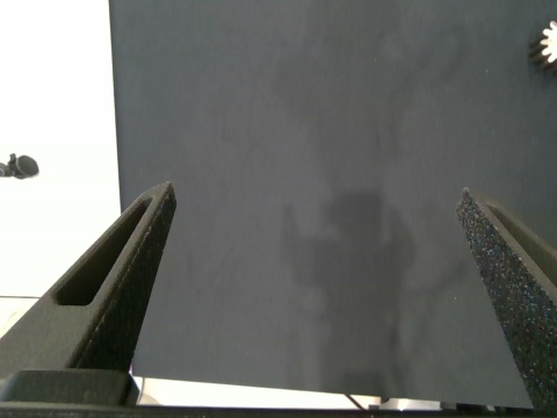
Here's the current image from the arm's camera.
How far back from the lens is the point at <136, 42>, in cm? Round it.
It's about 41 centimetres away.
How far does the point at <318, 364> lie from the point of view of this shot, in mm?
Around 391 millimetres.
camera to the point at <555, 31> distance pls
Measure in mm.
306 millimetres or so.
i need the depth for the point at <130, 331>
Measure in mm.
Roughly 89 millimetres from the viewpoint.
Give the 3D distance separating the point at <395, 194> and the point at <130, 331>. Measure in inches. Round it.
Best guess: 12 inches.
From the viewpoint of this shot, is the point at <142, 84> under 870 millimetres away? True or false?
True
